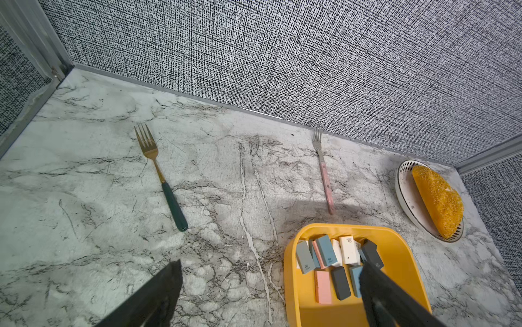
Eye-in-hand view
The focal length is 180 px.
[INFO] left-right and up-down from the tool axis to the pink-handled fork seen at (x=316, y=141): Right by 126 millimeters, down by 68 millimeters.
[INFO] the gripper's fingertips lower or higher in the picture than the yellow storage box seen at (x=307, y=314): Higher.
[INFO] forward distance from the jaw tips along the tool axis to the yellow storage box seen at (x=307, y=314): 96 millimeters.
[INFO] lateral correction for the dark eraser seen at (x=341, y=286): Right.
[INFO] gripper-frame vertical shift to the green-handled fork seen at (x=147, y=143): Down by 25 millimeters.
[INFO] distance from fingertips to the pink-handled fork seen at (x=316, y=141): 403 millimeters.
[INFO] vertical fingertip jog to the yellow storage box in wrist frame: Down by 237 millimeters.
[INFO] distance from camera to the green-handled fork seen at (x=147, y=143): 323 millimeters.
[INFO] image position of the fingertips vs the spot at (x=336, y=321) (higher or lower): Higher.
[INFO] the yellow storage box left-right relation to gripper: Right.
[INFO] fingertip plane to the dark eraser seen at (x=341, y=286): 129 millimeters.
